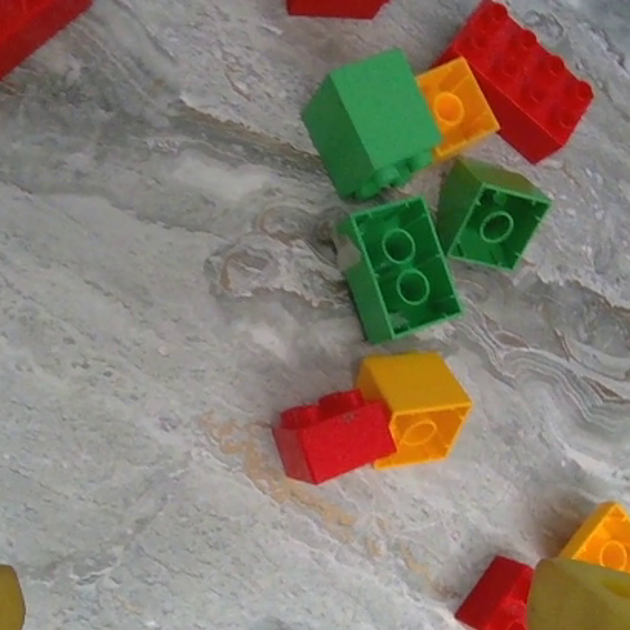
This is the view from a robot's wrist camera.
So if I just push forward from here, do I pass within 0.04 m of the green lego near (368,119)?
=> Nope
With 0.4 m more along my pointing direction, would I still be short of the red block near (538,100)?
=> Nope
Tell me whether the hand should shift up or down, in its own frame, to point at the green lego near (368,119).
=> up
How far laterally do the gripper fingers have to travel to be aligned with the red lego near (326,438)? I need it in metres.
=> 0.018 to the right
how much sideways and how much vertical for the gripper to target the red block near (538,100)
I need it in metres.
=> 0.110 to the right, 0.066 up
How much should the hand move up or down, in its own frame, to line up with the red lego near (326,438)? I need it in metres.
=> 0.034 down
